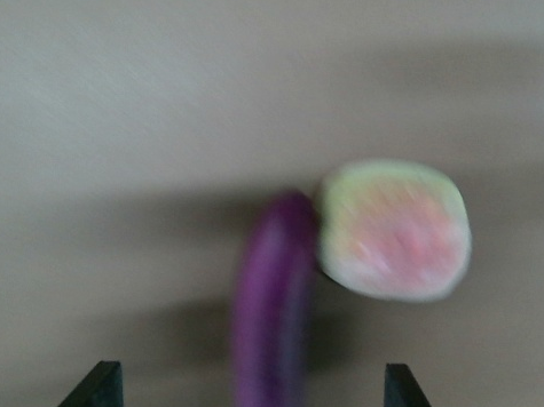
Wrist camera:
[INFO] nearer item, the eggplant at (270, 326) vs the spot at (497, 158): The eggplant at (270, 326).
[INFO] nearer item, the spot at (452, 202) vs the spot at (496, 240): The spot at (452, 202).
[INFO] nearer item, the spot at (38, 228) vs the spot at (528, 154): The spot at (38, 228).
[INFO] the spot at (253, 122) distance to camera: 24.7 centimeters.
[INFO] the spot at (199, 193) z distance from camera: 24.7 centimeters.
